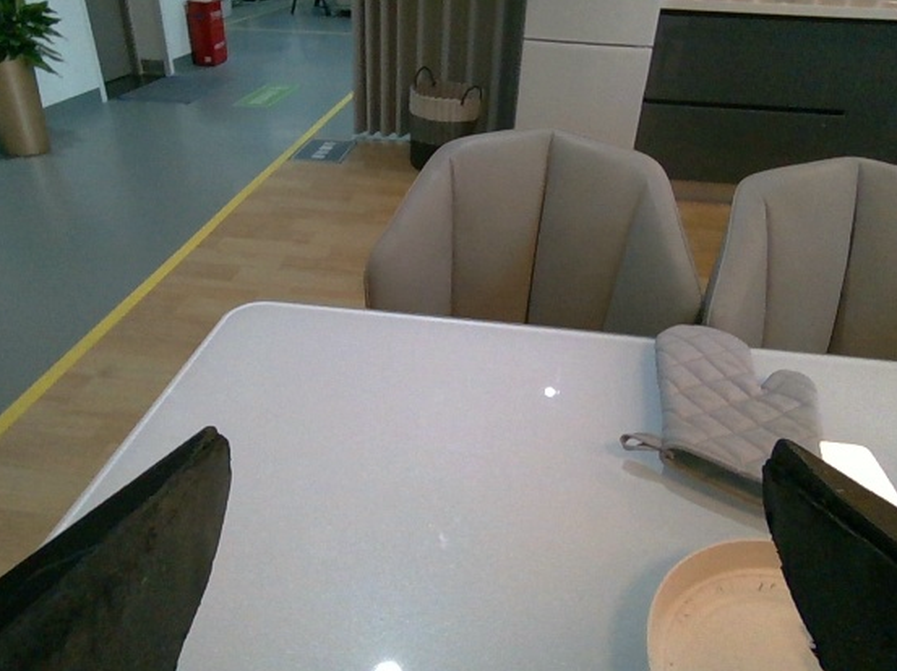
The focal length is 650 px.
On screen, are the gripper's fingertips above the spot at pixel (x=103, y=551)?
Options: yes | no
yes

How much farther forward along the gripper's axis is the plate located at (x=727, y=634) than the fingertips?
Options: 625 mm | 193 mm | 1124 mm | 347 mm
193 mm

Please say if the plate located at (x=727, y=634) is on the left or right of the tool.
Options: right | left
right

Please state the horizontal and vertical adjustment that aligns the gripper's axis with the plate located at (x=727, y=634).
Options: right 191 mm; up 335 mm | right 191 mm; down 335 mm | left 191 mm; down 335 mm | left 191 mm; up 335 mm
right 191 mm; down 335 mm

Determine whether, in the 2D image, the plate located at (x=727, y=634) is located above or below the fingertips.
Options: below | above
below

